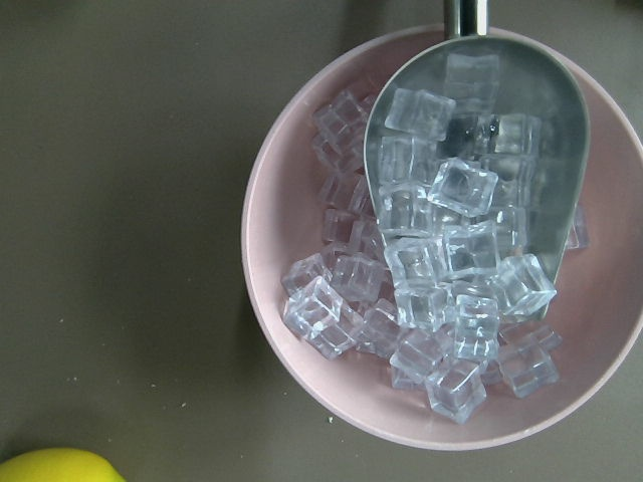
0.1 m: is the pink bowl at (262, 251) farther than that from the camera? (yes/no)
yes
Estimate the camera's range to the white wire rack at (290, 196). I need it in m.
no white wire rack visible
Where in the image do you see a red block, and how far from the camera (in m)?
red block not visible
